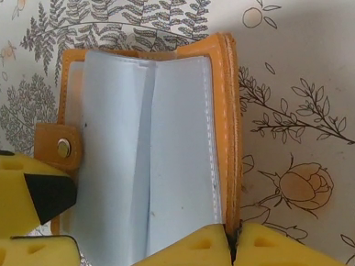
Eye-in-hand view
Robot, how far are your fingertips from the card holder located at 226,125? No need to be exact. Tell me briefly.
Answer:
0.03 m, roughly.
